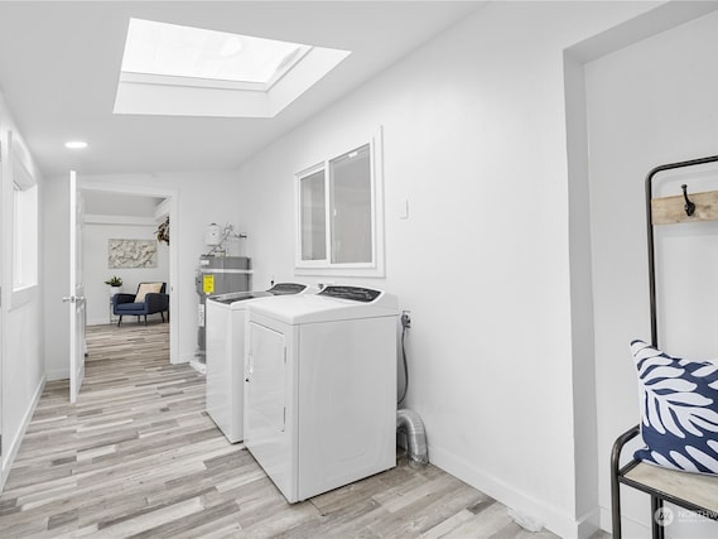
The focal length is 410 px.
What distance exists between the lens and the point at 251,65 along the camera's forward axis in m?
2.96

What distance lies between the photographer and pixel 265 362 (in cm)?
220

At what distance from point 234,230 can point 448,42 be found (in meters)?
3.52

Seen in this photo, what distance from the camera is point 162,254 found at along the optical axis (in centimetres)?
889

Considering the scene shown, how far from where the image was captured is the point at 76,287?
339 cm

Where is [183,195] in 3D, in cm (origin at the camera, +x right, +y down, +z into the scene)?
(-207, -87, 474)

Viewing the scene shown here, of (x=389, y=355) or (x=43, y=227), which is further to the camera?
(x=43, y=227)

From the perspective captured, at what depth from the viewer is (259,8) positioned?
1783mm

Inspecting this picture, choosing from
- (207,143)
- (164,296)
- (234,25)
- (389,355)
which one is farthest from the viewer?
(164,296)

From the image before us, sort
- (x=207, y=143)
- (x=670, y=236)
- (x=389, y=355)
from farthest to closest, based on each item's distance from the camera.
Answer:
1. (x=207, y=143)
2. (x=389, y=355)
3. (x=670, y=236)

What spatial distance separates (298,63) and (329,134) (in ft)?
1.72

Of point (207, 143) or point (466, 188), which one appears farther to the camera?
point (207, 143)

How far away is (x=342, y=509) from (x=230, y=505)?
1.75 feet

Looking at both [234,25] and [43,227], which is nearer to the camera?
[234,25]

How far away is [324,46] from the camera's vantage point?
217cm

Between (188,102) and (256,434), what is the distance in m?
2.32

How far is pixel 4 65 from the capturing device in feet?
6.33

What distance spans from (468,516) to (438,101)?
2.04 m

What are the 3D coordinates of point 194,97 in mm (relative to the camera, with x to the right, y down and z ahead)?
(-1193, -1246, 2929)

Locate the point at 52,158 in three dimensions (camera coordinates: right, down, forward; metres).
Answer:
(-2.71, -0.98, 3.52)

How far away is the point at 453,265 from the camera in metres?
2.15

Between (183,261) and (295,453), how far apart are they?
136 inches

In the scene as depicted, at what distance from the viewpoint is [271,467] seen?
83.1 inches
